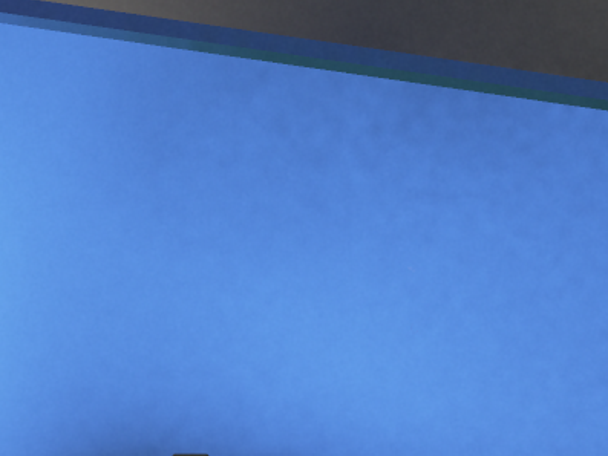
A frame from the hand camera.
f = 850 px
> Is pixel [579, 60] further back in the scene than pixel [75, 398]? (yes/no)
Yes.
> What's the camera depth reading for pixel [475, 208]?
20.0 cm.
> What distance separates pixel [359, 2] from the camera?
80.0 cm.
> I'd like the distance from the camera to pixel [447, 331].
21.1 cm.
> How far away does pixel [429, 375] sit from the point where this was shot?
21.6 cm.
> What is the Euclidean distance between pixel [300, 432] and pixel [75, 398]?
5.8 cm.
